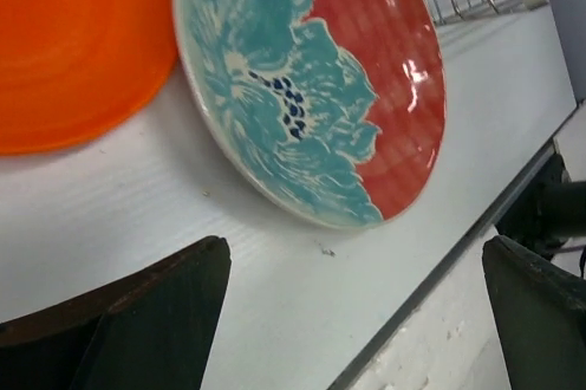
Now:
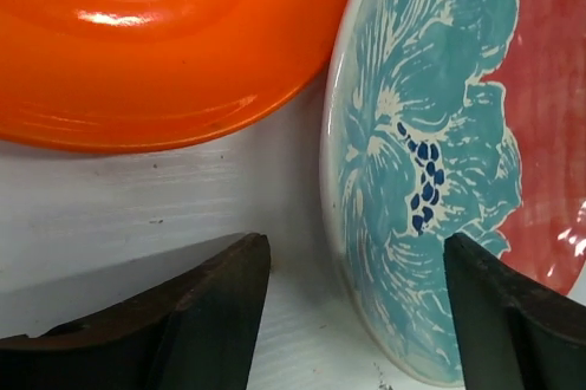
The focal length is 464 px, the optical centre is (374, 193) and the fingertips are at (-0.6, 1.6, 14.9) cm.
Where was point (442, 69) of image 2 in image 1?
[266, 24]
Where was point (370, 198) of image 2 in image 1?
[248, 124]
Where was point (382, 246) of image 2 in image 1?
[272, 153]
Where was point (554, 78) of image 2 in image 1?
out of view
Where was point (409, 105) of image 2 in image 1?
[251, 57]
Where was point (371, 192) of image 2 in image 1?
[247, 120]
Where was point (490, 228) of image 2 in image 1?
[358, 120]
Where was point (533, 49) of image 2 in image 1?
out of view
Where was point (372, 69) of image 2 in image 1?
[211, 43]
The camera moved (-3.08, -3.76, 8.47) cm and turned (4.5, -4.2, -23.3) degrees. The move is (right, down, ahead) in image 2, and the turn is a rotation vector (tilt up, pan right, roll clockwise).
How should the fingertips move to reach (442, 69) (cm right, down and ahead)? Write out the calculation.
Same point in image 1: (266, 24)
Lens distortion: small
With the camera's turn undone = (266, 24) rotated by (-4.5, 4.2, 23.3) degrees = (368, 44)
Disparity in x = 368 - 442 = -74 px
Pixels from centre = 368 - 374 = -6 px
Depth = (focal length * move right - pixels from centre * move ahead) / disparity = (464 * (-3.08) - (-6) * 8.47) / (-74) = (-1429.12 - (-50.82)) / (-74) = -1378.3 / (-74) = 18.6 cm
Right of the camera = (x - centre x) * depth / focal length = (442 - 374) * 18.6 / 464 = 2.7 cm
Down from the camera = (y - centre y) * depth / focal length = (69 - 193) * 18.6 / 464 = -5.0 cm
From the fingertips = (right, down, depth) - fingertips = (2.7, -5.0, 18.6) - (-0.6, 1.6, 14.9) = (3.3, -6.6, 3.7) cm
Between the fingers? no
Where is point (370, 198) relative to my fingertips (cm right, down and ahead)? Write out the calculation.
Same point in image 1: (248, 124)
Lens distortion: small
With the camera's turn undone = (248, 124) rotated by (-4.5, 4.2, 23.3) degrees = (313, 124)
Disparity in y = 124 - 198 = -74 px
Pixels from centre = 124 - 193 = -69 px
Depth = (focal length * move down - pixels from centre * move ahead) / disparity = (464 * (-3.76) - (-69) * 8.47) / (-74) = (-1744.64 - (-584.43)) / (-74) = -1160.21 / (-74) = 15.7 cm
Right of the camera = (x - centre x) * depth / focal length = (370 - 374) * 15.7 / 464 = -0.1 cm
Down from the camera = (y - centre y) * depth / focal length = (198 - 193) * 15.7 / 464 = 0.2 cm
From the fingertips = (right, down, depth) - fingertips = (-0.1, 0.2, 15.7) - (-0.6, 1.6, 14.9) = (0.5, -1.4, 0.8) cm
Between the fingers? no
